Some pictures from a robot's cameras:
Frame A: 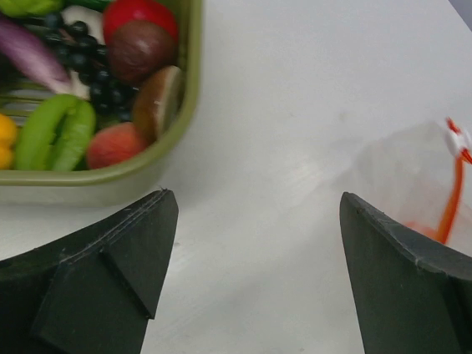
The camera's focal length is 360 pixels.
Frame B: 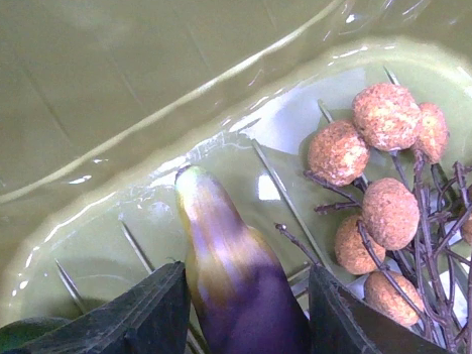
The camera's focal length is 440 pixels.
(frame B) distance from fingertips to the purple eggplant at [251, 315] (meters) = 0.023
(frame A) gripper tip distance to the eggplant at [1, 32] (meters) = 0.332
